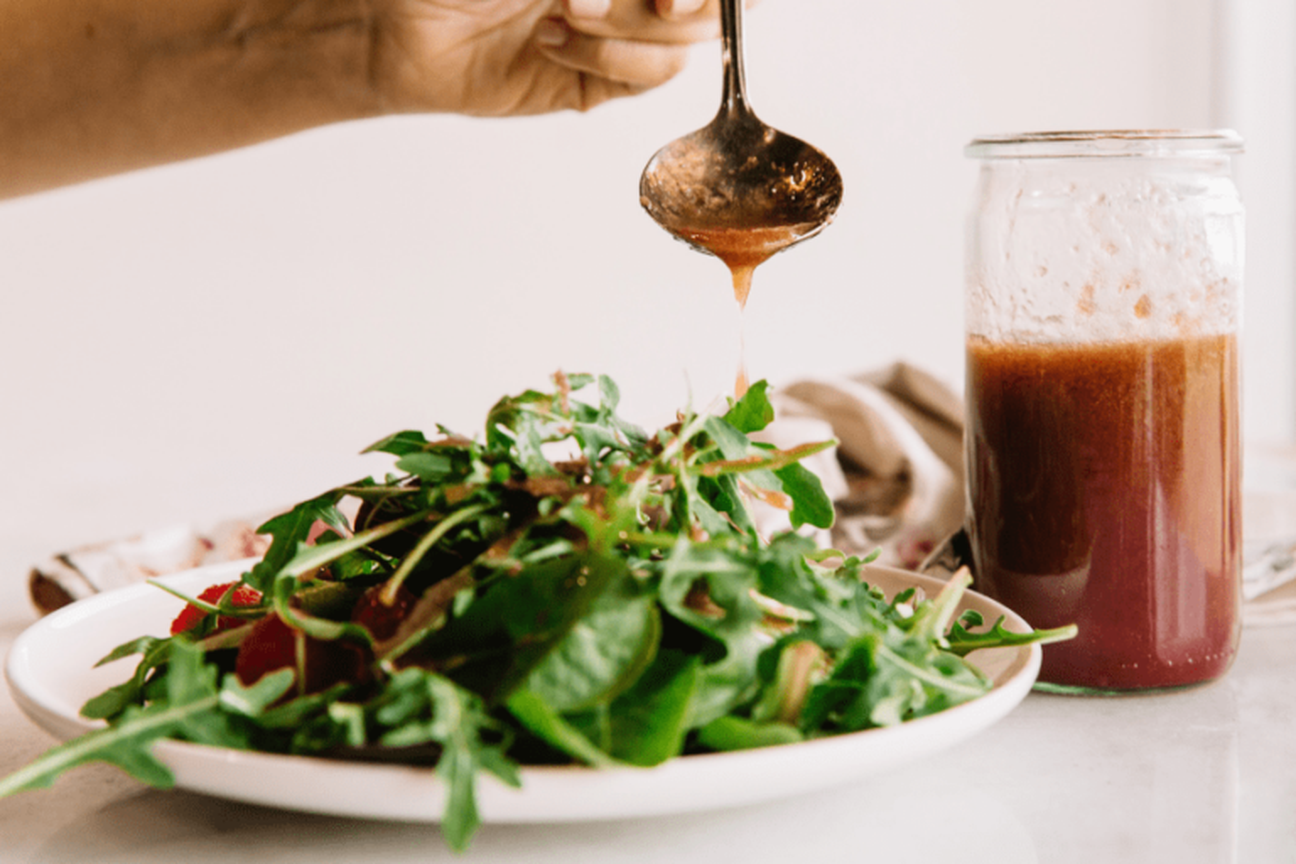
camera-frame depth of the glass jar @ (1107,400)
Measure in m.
It's roughly 0.458 metres from the lens.

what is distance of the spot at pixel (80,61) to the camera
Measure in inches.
It's roughly 26.2 inches from the lens.

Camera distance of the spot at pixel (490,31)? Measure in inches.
About 24.8 inches.

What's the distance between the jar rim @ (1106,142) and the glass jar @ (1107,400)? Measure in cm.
Somewhere around 6.3 centimetres.

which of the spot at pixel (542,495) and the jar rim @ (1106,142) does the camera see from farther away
The more distant is the jar rim @ (1106,142).

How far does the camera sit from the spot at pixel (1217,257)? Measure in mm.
It's 462 millimetres away.

